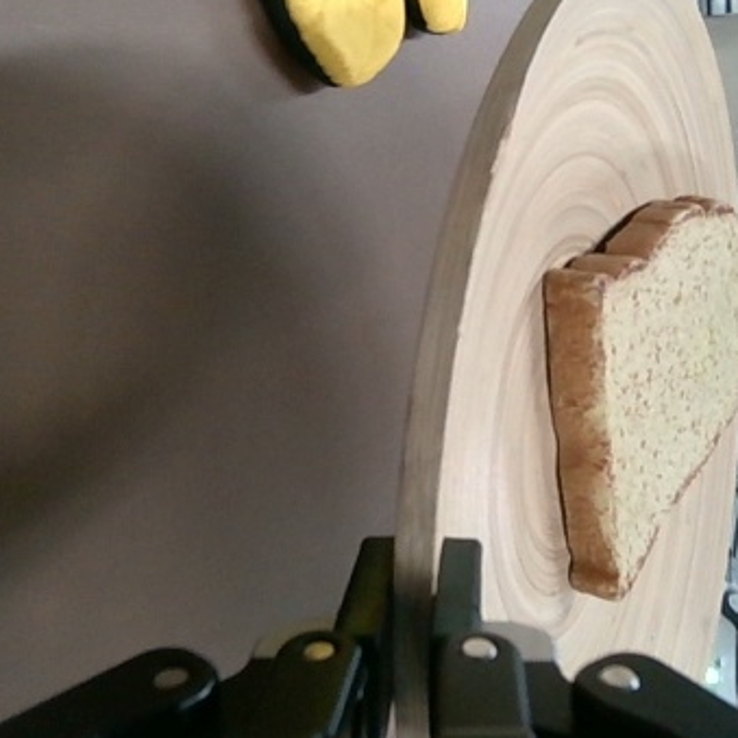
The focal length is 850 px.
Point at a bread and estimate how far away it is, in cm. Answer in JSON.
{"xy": [645, 312], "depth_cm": 26.9}
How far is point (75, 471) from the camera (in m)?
0.229
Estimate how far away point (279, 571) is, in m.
0.318
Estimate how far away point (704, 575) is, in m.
0.364
